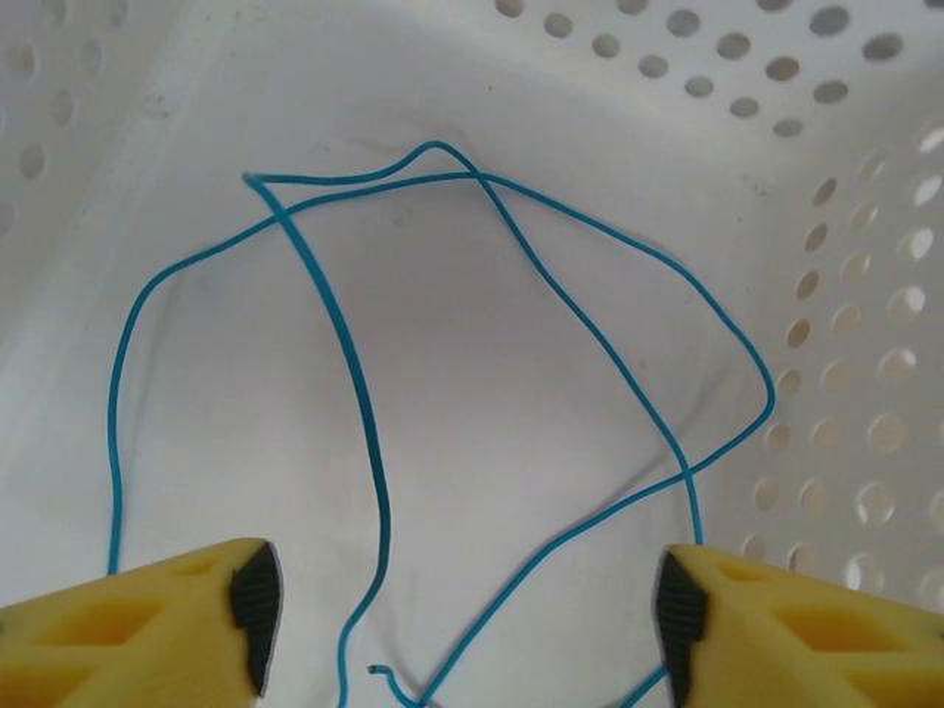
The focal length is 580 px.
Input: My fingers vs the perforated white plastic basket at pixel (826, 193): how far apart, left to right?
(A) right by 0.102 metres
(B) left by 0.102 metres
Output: A
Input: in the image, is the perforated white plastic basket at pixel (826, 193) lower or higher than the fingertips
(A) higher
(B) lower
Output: A
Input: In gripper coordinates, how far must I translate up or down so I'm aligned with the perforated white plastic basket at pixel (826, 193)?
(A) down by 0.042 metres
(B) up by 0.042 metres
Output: B
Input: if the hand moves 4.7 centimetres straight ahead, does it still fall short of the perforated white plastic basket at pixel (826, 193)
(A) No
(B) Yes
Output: B
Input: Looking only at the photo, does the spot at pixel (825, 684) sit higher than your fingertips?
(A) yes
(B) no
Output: B
